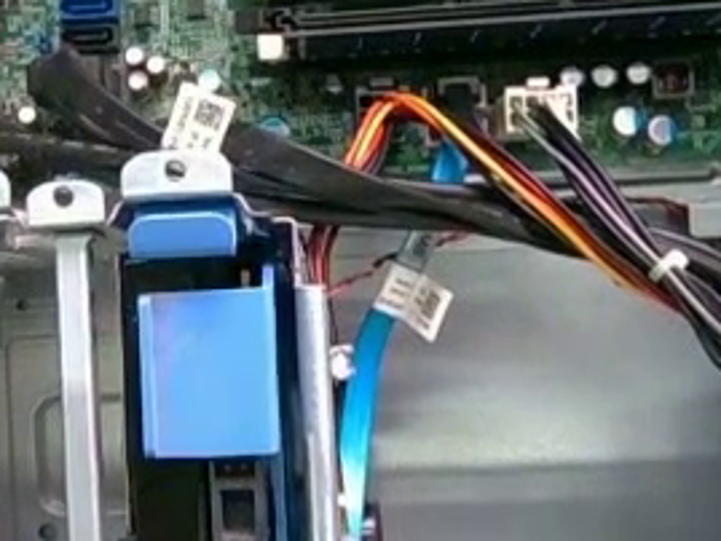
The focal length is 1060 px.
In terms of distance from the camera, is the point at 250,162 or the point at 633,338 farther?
the point at 633,338

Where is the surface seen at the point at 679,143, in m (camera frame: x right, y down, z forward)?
(0.088, -0.036, 0.313)

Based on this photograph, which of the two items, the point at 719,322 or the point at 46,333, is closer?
the point at 719,322

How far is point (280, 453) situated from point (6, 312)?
17.3 centimetres

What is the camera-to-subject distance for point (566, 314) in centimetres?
32.7

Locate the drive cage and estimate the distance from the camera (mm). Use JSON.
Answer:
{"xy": [81, 504], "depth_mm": 164}

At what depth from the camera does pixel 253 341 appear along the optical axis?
0.539ft

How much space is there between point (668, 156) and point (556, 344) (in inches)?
2.46

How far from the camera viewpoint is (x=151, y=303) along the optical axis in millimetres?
162

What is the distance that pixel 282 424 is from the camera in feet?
0.567

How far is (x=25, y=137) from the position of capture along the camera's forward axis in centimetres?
25.4

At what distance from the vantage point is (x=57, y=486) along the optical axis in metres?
0.313

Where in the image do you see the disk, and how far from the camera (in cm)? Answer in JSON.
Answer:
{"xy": [207, 424], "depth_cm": 16.3}

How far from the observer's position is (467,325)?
1.069 ft

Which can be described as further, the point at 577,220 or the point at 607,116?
the point at 607,116

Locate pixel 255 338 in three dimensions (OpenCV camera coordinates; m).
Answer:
(-0.016, 0.011, 0.164)

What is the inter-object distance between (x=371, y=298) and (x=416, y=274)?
0.013 meters

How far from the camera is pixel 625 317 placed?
0.328 m

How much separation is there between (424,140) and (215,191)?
15.1cm
